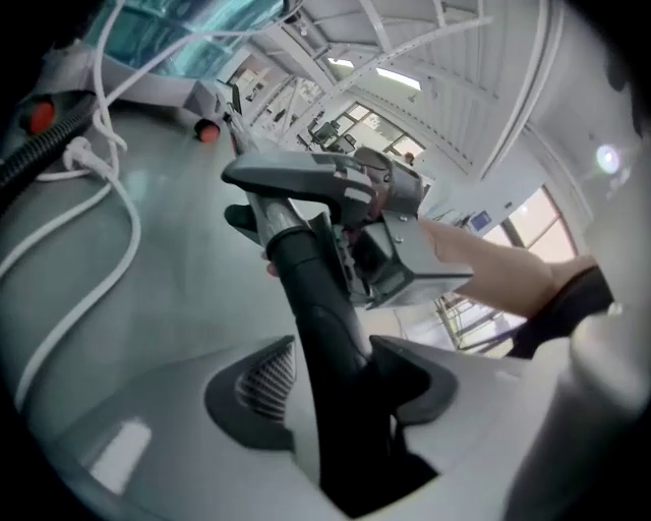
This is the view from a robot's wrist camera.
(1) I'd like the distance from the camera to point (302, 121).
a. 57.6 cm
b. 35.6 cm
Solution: a
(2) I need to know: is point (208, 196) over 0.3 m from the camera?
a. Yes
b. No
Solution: b
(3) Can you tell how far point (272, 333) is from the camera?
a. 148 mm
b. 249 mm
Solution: a
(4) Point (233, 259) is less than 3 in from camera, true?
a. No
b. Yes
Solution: a
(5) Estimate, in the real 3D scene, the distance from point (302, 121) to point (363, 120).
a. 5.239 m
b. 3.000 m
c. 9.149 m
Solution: a
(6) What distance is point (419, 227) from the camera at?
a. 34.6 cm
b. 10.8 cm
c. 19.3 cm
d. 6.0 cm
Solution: b
